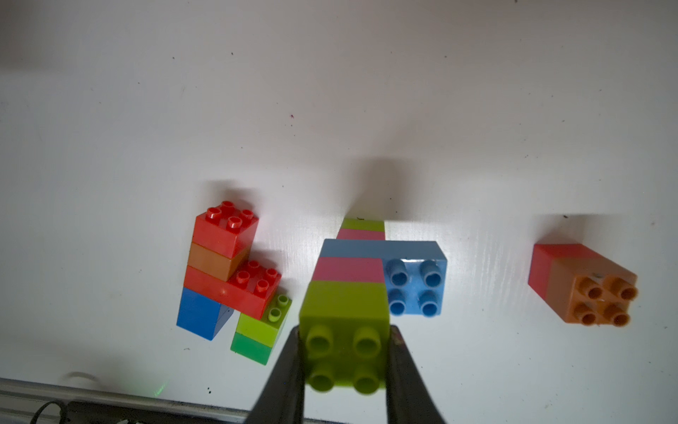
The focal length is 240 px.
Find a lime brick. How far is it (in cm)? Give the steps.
Pixel: (344, 327)
Edges: (300, 335), (388, 339)
Span in pixels = √((388 - 300)² + (339 - 335)²) = 88 px
Physical span ≈ 3.0 cm
Depth = focal length · physical span / span in pixels = 240 · 3.0 / 88 = 8.2 cm
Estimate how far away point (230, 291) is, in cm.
17.9
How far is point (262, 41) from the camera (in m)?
0.157
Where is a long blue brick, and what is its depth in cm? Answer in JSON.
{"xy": [203, 317], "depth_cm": 18.7}
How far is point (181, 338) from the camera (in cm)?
23.0
